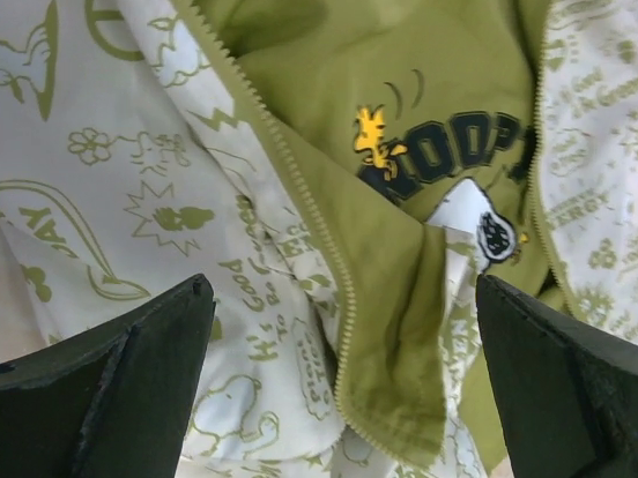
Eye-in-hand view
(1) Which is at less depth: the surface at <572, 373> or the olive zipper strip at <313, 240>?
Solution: The surface at <572, 373>.
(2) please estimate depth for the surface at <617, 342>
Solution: 8.8 cm.
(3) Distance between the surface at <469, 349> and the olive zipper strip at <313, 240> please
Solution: 13.6 cm.
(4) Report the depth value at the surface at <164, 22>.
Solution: 16.7 cm.
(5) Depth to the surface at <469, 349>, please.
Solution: 27.9 cm.
